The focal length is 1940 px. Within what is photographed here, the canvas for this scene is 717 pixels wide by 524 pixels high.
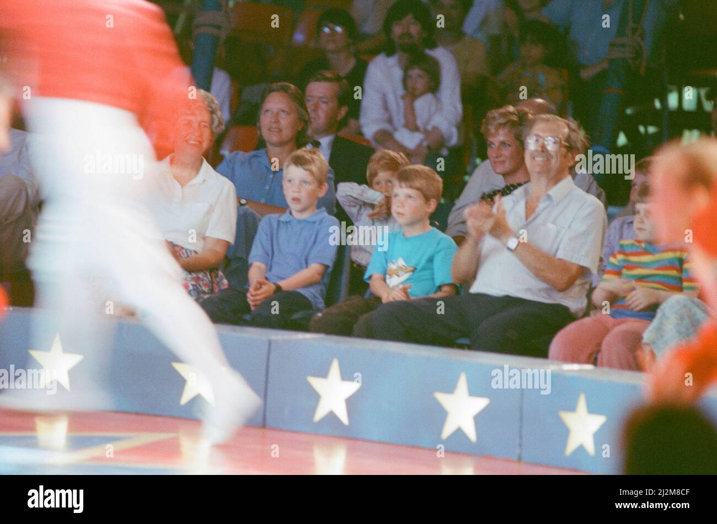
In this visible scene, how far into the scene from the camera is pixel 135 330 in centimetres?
789

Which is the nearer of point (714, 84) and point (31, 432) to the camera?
point (31, 432)

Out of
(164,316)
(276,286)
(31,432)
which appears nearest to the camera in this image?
(164,316)

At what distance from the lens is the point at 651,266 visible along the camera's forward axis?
742 centimetres

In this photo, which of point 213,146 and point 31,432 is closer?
point 31,432

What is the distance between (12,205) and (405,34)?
7.25ft

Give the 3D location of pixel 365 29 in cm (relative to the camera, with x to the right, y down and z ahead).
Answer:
(4, -134, 1118)

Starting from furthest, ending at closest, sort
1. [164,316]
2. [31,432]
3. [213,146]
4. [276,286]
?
[213,146]
[276,286]
[31,432]
[164,316]

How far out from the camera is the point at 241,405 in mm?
5582

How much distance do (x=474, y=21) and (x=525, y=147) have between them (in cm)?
273

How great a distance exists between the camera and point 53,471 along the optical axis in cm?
538

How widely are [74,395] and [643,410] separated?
459 cm

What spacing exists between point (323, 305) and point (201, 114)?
4.03 ft

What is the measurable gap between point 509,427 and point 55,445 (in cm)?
154

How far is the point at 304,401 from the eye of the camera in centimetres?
731

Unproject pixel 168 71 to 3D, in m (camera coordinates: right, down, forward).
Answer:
(-0.59, -0.59, 6.02)

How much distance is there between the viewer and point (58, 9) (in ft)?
18.7

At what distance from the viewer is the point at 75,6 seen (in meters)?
5.71

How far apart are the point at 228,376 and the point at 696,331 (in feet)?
6.08

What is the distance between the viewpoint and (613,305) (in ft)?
24.9

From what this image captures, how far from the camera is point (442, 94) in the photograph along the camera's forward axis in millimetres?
9852

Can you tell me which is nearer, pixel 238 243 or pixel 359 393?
pixel 359 393

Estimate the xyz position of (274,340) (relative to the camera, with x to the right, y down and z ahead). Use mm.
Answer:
(-321, 303, 7453)
